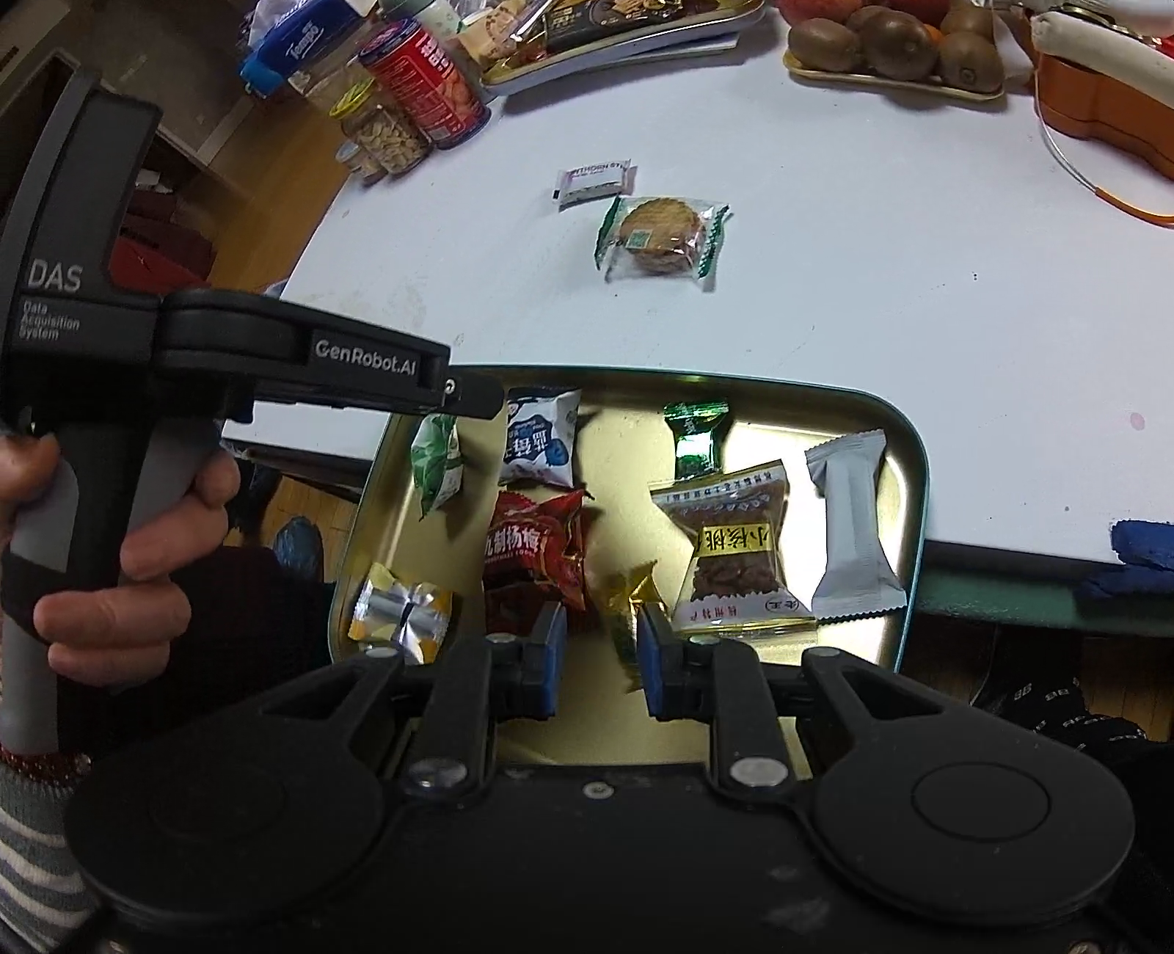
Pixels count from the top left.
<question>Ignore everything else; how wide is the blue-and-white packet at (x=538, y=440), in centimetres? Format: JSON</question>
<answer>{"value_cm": 3.8}</answer>
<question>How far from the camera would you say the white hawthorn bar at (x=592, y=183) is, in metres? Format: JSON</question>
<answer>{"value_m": 0.371}</answer>
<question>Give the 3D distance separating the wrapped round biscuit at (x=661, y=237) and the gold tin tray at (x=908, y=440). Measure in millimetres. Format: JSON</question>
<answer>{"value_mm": 192}</answer>
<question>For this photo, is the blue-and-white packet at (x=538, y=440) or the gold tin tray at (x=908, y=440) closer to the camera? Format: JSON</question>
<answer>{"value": "gold tin tray"}</answer>
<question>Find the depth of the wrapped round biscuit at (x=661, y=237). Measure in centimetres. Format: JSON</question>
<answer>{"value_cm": 31.0}</answer>
